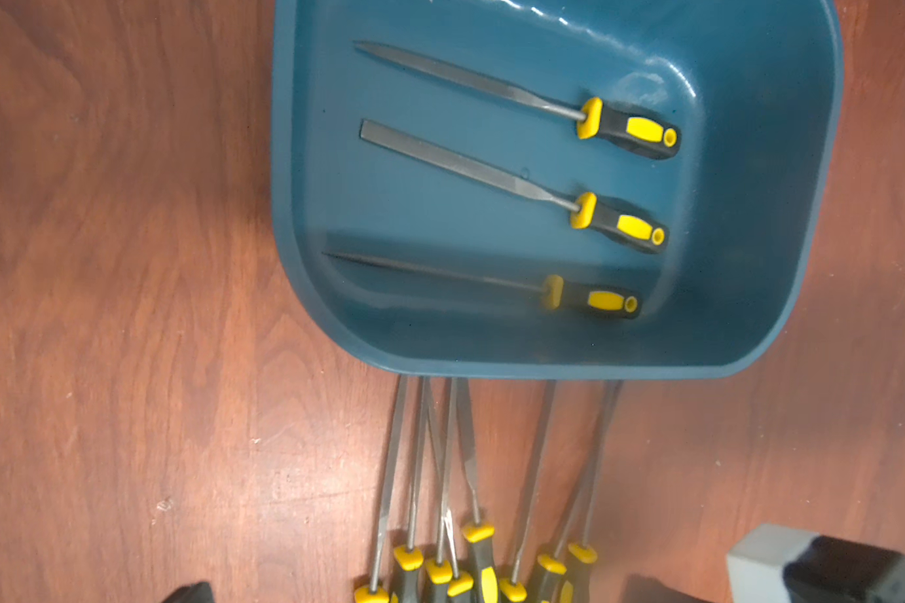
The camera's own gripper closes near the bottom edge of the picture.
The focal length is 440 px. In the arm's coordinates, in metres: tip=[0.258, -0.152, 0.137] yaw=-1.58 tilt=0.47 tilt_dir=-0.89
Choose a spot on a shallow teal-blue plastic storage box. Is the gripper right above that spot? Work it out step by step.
Shallow teal-blue plastic storage box: pixel (695, 31)
Spot straight below the gripper: (326, 409)
Error right in the image ~ 0.182 m
Error up in the image ~ 0.170 m
Image right, in the arm's axes = (cos(yaw), sin(yaw)) = (cos(-1.58), sin(-1.58)) = (-0.009, -1.000)
Image up, in the arm's axes = (-sin(yaw), cos(yaw)) = (1.000, -0.009)
Move = error right * image right + error up * image up = 0.182 * (-0.009, -1.000) + 0.170 * (1.000, -0.009) = (0.168, -0.184) m
New position = tip + move = (0.258, -0.152) + (0.168, -0.184) = (0.426, -0.336) m
Length of the move = sqrt(0.168**2 + (-0.184)**2) = 0.249 m
Lined up (within 0.02 m)? 0.249 >= 0.02, so no
